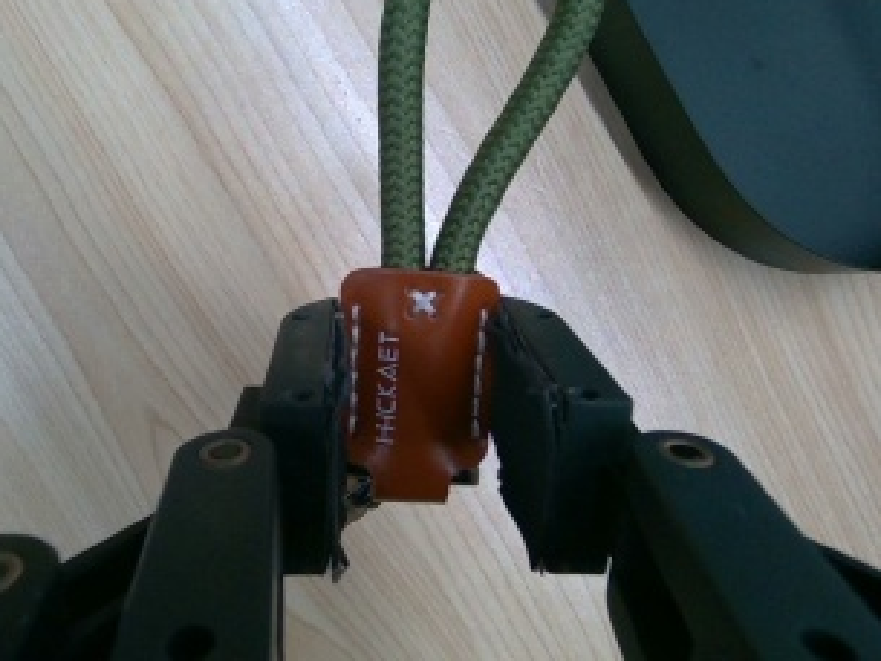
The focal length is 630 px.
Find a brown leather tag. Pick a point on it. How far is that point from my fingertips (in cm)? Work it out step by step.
Where the fingertips would meet: at (412, 362), depth ≈ 11.2 cm
Brown leather tag: at (417, 313), depth ≈ 8.5 cm
Ahead = object depth - fingertip depth = 8.5 - 11.2 = -2.7 cm
Right of the fingertips ≈ -0.2 cm
Down from the fingertips ≈ -0.9 cm
Distance = √(ahead² + right² + down²) = √((-2.7)² + (-0.2)² + (-0.9)²) = 2.9 cm
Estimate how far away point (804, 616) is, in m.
0.049
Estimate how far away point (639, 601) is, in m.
0.067
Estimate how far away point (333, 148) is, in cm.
20.0
